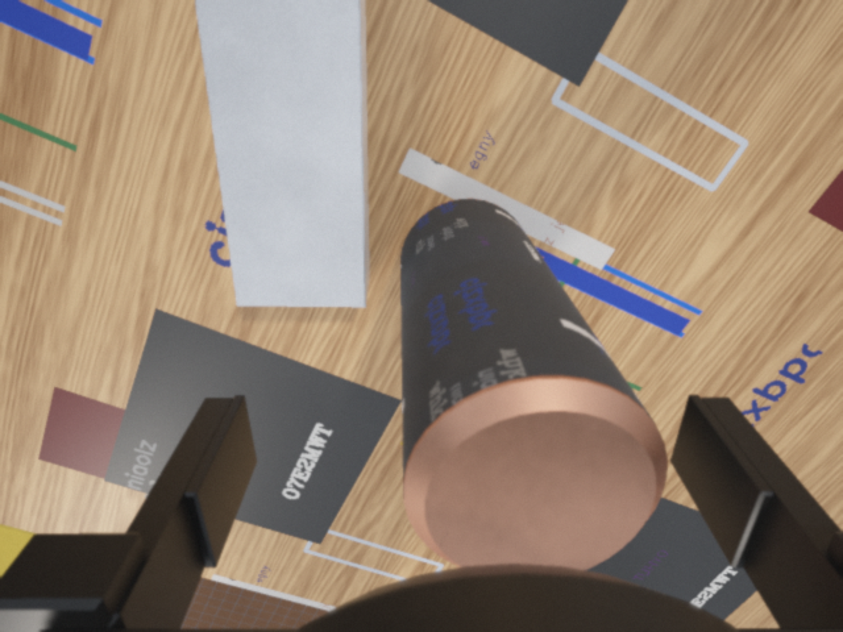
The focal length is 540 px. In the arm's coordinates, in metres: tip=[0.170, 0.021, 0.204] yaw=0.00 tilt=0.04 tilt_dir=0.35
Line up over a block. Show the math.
Block: pixel (291, 146)
Going straight down, the gripper lands at: (436, 263)
Offset right in the image ≈ -0.049 m
Offset up in the image ≈ 0.050 m
Image right, in the arm's axes = (cos(yaw), sin(yaw)) = (cos(0.00), sin(0.00)) = (1.000, 0.000)
Image up, in the arm's axes = (-sin(yaw), cos(yaw)) = (0.000, 1.000)
Move = offset right · image right + offset up · image up = -0.049 · (1.000, 0.000) + 0.050 · (0.000, 1.000) = (-0.049, 0.050) m
Target = tip + move = (0.170, 0.021) + (-0.049, 0.050) = (0.121, 0.071) m
Length of the move = √((-0.049)² + 0.050²) = 0.070 m
Lined up already (within 0.02 m)? 0.070 ≥ 0.02, so no
